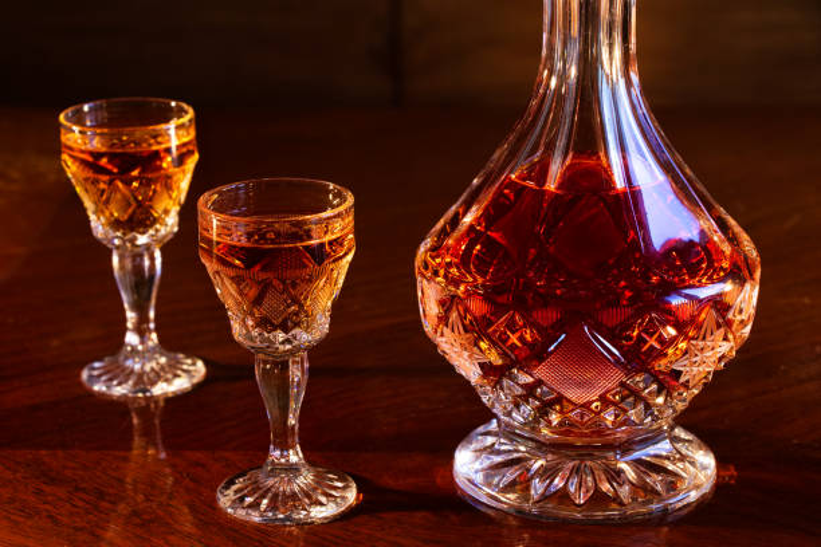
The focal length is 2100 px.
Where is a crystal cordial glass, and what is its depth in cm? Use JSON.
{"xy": [279, 326], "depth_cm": 67.0}
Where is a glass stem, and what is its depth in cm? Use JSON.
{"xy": [282, 405], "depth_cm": 68.8}
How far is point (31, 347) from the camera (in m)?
0.82
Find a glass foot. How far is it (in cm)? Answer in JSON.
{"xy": [585, 476], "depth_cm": 67.9}
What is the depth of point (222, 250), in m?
0.66
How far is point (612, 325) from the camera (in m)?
0.65
